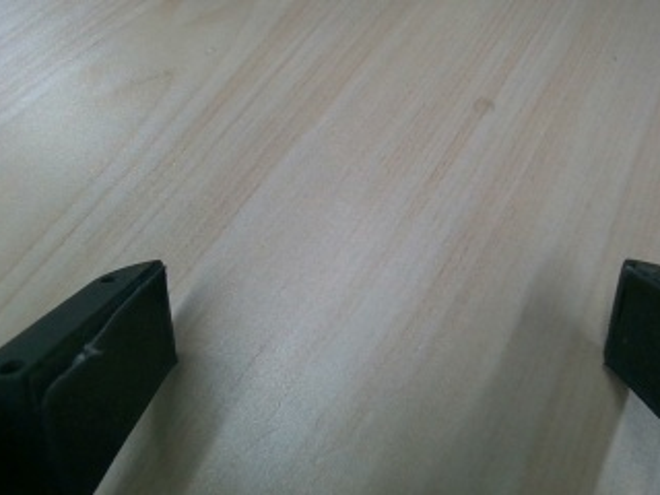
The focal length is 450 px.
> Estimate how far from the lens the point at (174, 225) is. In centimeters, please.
11.2 cm.
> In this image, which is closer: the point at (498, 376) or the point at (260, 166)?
The point at (498, 376).
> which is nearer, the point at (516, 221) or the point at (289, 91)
The point at (516, 221).
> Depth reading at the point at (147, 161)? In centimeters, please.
12.1 cm.
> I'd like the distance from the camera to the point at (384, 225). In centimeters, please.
11.1 cm.
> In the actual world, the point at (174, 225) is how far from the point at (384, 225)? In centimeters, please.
5.2 cm.
